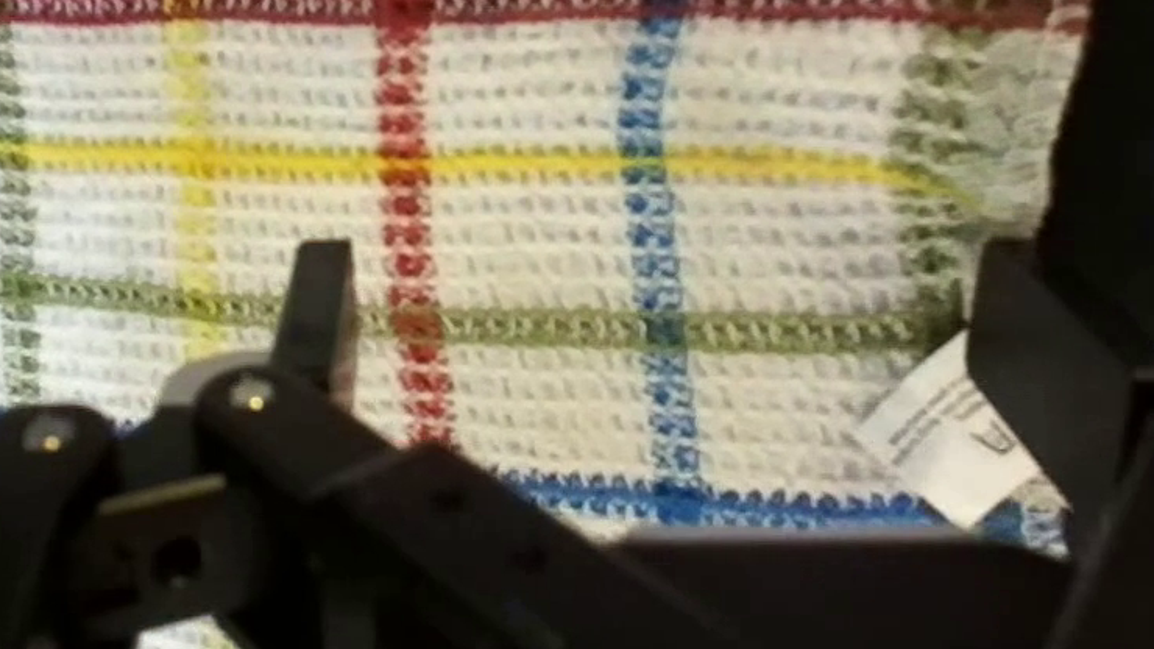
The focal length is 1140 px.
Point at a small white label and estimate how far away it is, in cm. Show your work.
Location: (931, 432)
Endpoints: (905, 379), (1002, 500)
Apparent span = √((1002 - 905)² + (500 - 379)²) = 155 px
Physical span ≈ 2.4 cm
Depth = focal length × physical span / apparent span = 1140 × 2.4 / 155 = 17.7 cm
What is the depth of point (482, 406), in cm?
20.0
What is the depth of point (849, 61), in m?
0.163
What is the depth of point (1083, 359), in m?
0.133
